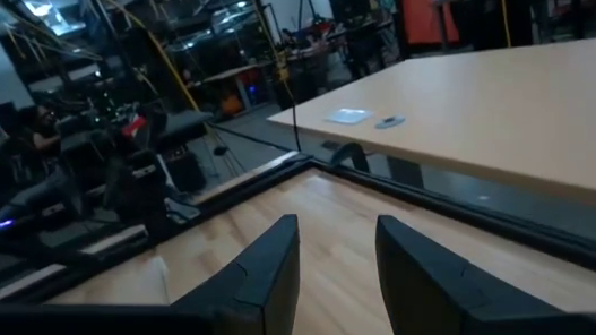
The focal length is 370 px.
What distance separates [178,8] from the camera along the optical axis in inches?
200.29

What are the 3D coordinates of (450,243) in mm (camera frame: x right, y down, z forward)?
(191, 96, 459)

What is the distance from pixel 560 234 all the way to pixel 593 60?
0.685 metres

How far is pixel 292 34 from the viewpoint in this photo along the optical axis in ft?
17.136

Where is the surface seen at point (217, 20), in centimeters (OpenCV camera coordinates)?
(-114.1, -208.1, 519.6)

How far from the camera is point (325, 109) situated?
4.118 ft

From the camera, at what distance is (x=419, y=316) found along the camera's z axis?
0.250 ft

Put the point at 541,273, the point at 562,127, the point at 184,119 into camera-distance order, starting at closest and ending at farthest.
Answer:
the point at 541,273 < the point at 562,127 < the point at 184,119

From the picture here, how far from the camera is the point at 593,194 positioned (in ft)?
1.359

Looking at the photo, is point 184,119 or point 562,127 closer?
point 562,127

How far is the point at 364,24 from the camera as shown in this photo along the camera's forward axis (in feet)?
15.349

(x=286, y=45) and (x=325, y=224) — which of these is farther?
(x=286, y=45)

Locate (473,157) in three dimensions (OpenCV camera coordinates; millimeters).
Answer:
(281, -16, 587)

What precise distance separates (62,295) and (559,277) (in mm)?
764

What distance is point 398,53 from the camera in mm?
4721

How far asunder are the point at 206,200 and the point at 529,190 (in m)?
0.624

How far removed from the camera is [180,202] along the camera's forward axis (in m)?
0.790

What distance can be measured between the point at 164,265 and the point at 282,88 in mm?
4711

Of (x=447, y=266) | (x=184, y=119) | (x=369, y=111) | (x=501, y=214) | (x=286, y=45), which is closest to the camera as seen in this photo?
(x=447, y=266)

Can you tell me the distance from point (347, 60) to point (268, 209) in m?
4.388

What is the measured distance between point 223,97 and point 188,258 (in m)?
5.004

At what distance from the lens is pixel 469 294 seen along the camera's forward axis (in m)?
0.062

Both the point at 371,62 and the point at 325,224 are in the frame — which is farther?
the point at 371,62
